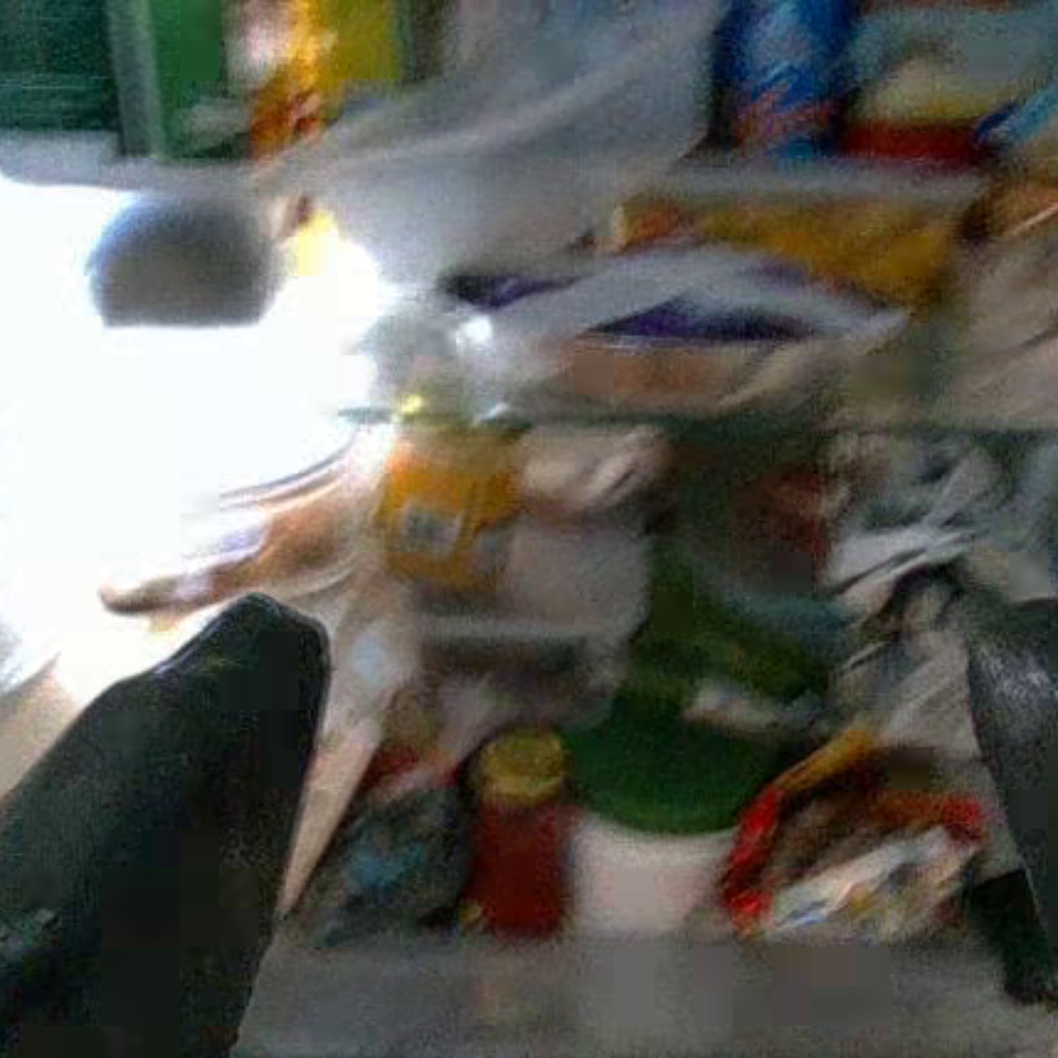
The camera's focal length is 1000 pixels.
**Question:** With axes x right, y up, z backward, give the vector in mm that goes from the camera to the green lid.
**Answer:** (38, -90, -444)

